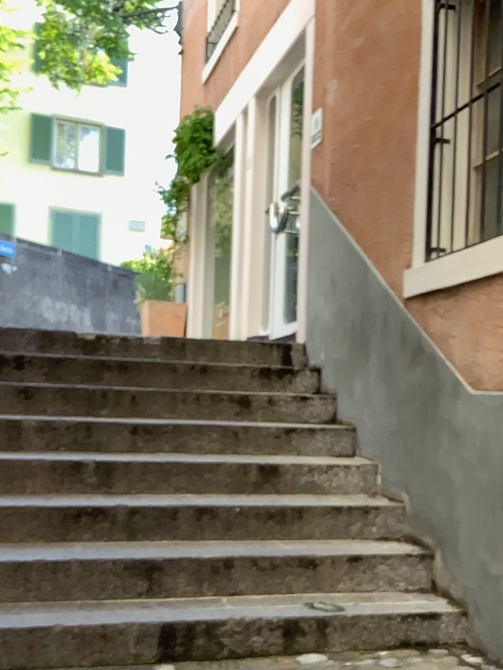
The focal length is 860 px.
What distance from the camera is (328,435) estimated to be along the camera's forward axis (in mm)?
4494

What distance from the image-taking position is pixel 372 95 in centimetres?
457

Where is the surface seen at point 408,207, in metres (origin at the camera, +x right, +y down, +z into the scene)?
(0.72, -0.59, 3.98)

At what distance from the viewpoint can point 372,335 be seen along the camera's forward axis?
14.1 feet

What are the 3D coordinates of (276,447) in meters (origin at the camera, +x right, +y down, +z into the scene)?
(0.13, 0.57, 4.32)

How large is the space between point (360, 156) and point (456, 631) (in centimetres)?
258

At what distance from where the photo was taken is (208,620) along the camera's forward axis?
9.98ft

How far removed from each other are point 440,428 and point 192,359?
1.86 meters

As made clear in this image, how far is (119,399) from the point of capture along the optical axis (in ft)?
15.0

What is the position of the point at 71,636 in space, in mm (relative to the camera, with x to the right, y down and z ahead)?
(-614, 1030, 2911)

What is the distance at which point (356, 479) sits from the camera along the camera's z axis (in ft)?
13.5

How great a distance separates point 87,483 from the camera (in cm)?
388

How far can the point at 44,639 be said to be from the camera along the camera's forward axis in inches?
113

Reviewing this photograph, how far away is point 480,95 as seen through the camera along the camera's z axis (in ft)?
11.3

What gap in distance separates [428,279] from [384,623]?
1.45 m
